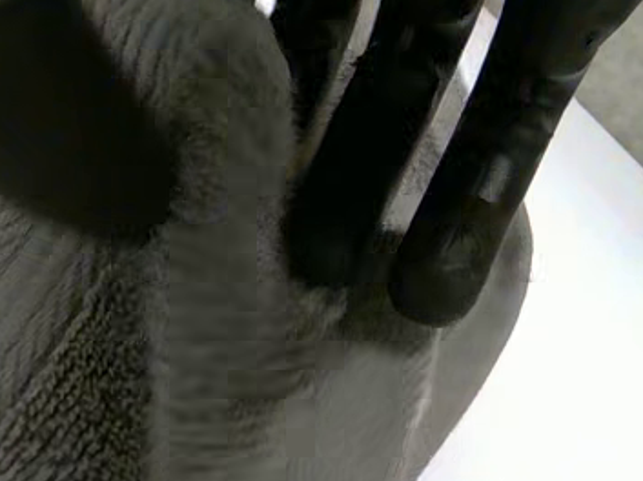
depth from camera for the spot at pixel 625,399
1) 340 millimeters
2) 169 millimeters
1) 340 millimeters
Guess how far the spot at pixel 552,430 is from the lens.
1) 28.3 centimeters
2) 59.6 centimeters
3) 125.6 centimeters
1) 28.3 centimeters
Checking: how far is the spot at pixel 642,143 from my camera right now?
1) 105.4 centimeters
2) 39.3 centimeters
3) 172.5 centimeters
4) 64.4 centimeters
4) 64.4 centimeters
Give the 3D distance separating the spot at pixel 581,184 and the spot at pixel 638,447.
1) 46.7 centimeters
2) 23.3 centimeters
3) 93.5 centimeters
2) 23.3 centimeters
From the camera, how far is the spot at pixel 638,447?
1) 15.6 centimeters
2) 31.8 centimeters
2) 31.8 centimeters
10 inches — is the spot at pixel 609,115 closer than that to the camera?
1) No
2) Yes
1) No
